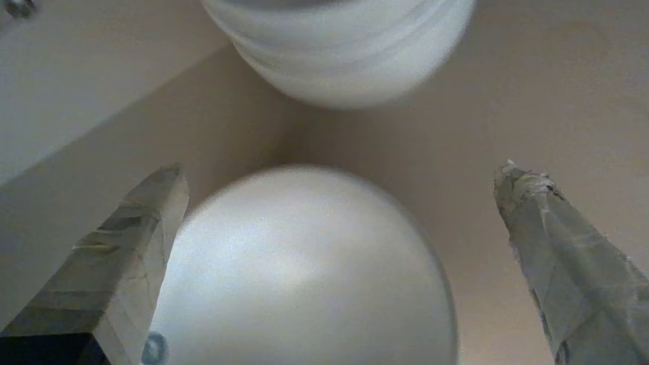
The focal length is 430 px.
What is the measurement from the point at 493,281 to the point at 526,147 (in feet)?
0.215

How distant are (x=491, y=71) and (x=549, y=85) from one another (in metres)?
0.029

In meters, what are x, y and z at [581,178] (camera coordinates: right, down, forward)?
(0.112, -0.002, 0.188)

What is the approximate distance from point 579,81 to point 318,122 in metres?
0.132

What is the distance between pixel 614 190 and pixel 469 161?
0.061 meters

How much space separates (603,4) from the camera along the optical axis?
8.42 inches

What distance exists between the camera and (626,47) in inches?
7.96

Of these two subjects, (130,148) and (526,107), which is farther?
(130,148)

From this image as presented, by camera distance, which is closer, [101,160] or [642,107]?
[642,107]

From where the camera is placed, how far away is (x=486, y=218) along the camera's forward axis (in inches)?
7.74

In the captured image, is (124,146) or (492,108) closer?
(492,108)

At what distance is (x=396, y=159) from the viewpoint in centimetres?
22.4

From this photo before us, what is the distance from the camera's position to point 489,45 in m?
0.230

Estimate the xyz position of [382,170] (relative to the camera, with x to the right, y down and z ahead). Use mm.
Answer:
(30, -6, 224)

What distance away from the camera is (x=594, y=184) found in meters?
0.186

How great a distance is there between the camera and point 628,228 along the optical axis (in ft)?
0.574

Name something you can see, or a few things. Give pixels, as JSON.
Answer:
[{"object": "dish", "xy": [296, 291]}]

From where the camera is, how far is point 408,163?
0.221 metres
